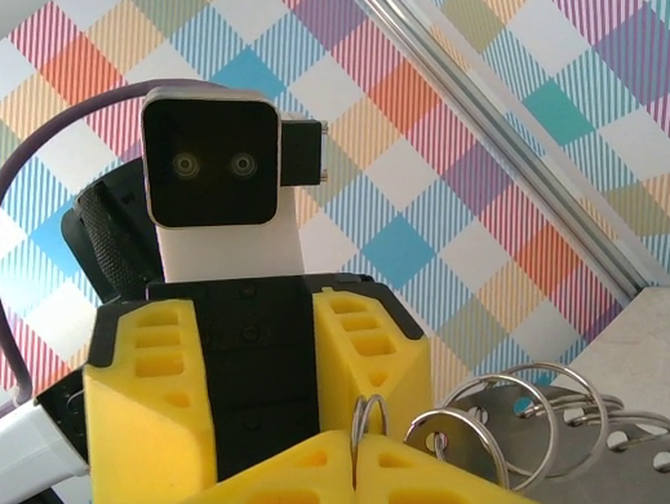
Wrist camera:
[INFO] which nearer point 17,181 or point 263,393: Point 263,393
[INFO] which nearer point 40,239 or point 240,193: Point 240,193
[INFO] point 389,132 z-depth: 80.5 cm
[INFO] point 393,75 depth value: 81.1 cm
